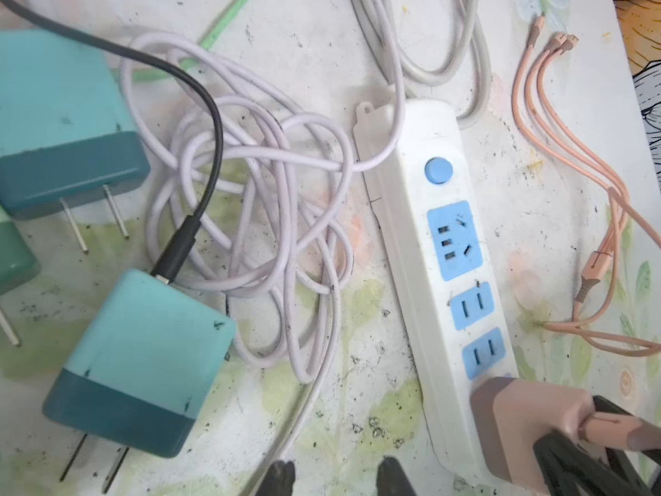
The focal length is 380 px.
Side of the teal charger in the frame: left.
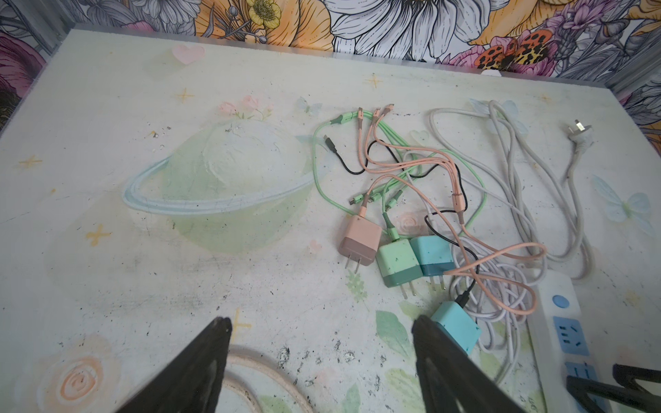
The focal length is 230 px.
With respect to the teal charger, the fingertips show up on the left side of the frame.
